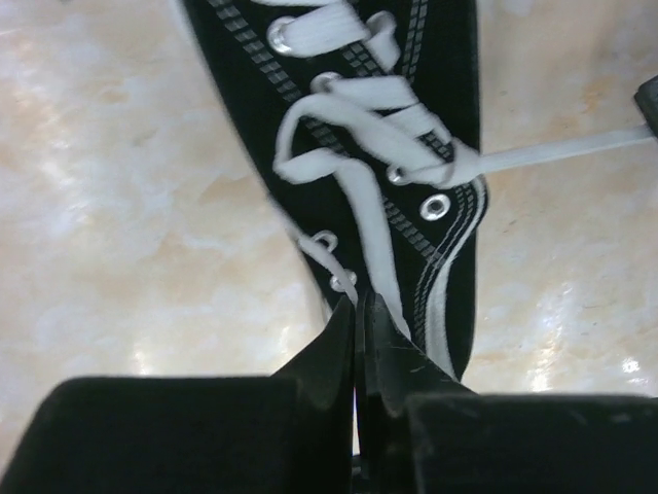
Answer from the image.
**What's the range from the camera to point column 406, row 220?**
~0.146 m

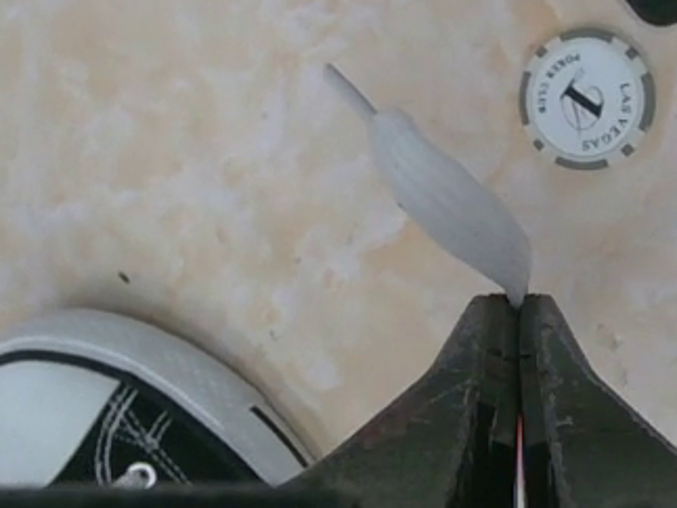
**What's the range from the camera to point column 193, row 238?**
~0.335 m

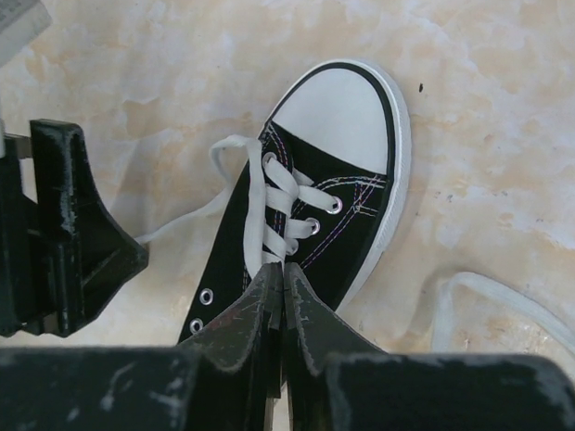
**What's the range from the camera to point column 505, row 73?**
~0.221 m

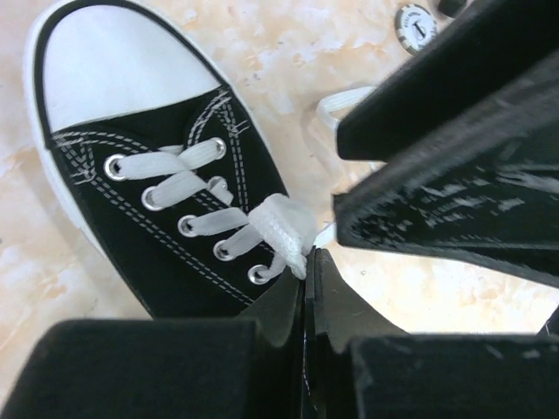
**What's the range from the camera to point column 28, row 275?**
~0.165 m

